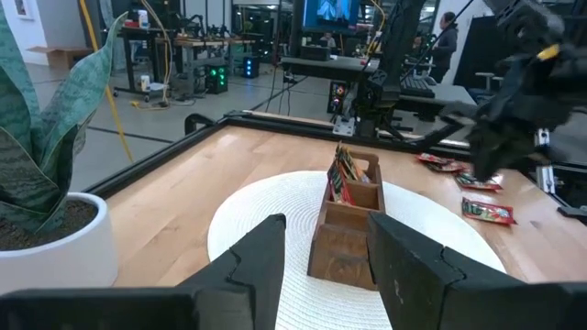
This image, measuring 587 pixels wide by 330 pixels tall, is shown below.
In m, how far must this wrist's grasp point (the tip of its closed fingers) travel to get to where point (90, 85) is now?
0.23

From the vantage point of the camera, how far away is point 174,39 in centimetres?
348.6

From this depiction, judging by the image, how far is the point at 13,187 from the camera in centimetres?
21.2

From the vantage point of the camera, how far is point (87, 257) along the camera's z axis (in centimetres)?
25.4

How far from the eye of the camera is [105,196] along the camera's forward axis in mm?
433

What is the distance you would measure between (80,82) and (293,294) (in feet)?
0.88

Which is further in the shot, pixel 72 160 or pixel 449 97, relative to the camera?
pixel 449 97

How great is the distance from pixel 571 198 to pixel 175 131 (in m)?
2.70

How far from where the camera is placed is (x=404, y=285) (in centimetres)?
7.6

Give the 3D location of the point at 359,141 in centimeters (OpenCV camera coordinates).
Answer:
(15.4, -6.5, 71.6)

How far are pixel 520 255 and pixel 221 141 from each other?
578mm

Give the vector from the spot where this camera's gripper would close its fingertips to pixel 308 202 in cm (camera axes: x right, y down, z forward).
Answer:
(1.0, 3.3, 35.4)

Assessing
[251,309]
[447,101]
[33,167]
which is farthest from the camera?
[447,101]

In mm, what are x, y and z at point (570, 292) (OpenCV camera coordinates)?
(32, 15, 35)

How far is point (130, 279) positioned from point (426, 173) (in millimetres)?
542

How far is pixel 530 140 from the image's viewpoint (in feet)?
1.38

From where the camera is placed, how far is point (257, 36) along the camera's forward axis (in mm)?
4213

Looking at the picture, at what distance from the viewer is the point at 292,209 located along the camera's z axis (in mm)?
441

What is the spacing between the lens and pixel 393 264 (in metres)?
0.08

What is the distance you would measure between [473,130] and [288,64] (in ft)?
2.50

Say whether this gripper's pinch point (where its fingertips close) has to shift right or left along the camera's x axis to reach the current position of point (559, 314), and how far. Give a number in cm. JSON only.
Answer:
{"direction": "right", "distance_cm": 2.2}

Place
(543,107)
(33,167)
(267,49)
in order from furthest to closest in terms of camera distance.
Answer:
(267,49) → (543,107) → (33,167)

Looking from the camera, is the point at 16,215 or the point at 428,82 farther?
the point at 428,82

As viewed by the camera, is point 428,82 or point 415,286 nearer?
point 415,286

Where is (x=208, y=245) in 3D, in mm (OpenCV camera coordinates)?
(-105, 92, 356)

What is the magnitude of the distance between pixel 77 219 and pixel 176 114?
3.20 meters

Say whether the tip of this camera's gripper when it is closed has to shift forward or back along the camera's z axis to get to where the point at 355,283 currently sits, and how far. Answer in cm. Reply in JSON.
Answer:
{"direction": "forward", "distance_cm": 20.0}
